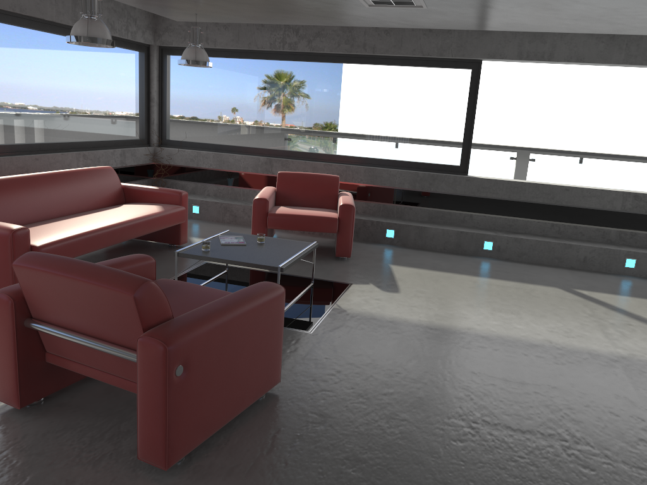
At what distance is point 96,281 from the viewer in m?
2.51

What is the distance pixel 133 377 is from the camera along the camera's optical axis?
273cm

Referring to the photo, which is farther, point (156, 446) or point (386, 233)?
point (386, 233)

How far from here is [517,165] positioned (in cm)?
945

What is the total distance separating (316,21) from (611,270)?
4578mm

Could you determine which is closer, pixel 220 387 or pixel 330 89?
pixel 220 387

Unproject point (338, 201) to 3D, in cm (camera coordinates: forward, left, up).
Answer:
(670, -19, 49)

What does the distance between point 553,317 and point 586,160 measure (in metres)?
5.17

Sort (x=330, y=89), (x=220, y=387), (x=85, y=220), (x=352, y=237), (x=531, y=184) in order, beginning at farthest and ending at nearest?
(x=330, y=89)
(x=531, y=184)
(x=352, y=237)
(x=85, y=220)
(x=220, y=387)

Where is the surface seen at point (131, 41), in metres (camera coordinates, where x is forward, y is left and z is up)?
(7.86, 2.70, 2.82)

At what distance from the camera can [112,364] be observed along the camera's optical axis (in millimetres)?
2758

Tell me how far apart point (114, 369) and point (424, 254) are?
491 cm

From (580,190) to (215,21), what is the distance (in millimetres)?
4987

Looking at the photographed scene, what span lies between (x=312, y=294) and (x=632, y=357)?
2667mm

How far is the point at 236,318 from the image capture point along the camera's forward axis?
282 cm

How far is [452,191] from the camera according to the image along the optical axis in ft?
24.7

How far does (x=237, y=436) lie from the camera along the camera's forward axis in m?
2.90

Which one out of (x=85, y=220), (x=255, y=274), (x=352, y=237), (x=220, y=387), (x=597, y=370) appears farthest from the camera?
(x=352, y=237)

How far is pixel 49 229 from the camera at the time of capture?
190 inches

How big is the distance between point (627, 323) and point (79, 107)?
21.9 feet

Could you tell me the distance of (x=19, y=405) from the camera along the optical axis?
115 inches

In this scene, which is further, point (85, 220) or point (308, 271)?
point (308, 271)

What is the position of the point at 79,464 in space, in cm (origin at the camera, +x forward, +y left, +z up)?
(258, 113, -102)
